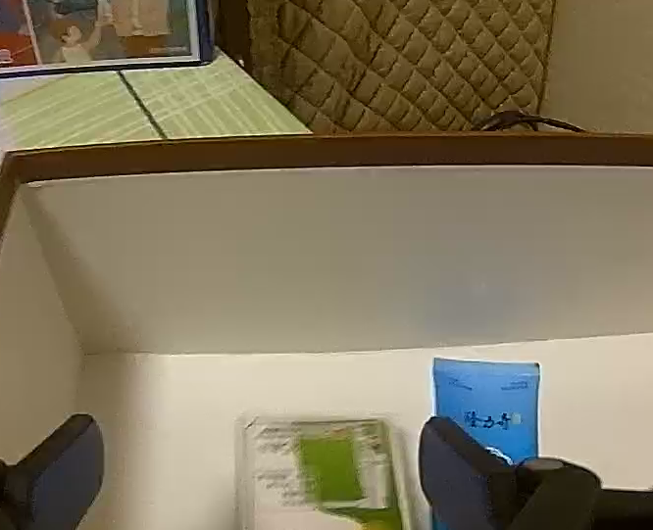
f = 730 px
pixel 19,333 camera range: 21.6 centimetres
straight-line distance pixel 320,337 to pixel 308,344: 0.7 centimetres
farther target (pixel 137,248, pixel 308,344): pixel 308,344
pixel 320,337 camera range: 29.9 centimetres
